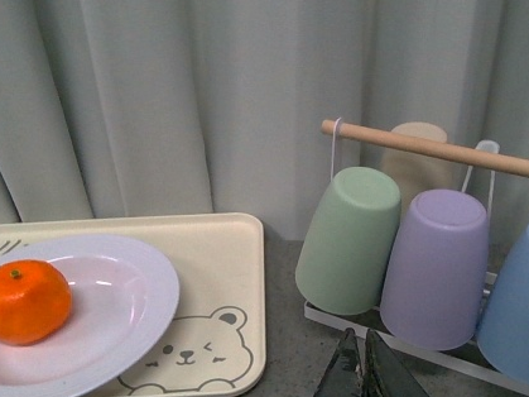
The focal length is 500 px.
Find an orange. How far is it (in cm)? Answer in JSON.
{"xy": [23, 302], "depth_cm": 42.5}
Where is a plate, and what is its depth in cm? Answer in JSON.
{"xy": [116, 336], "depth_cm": 45.4}
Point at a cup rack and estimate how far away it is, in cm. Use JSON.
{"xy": [482, 157], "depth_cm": 40.5}
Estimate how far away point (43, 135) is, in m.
0.53
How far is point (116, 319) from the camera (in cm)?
47.7
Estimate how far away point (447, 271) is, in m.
0.35
